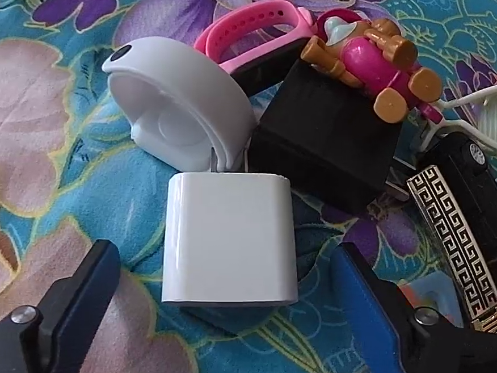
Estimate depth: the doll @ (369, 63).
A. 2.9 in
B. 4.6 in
B. 4.6 in
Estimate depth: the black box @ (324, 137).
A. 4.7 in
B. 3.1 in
A. 4.7 in
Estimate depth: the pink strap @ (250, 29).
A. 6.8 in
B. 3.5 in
A. 6.8 in
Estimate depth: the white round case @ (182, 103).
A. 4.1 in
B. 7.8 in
A. 4.1 in
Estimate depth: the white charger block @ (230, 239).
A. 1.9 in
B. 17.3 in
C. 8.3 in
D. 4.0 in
D. 4.0 in
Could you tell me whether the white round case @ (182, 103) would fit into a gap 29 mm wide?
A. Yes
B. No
B. No
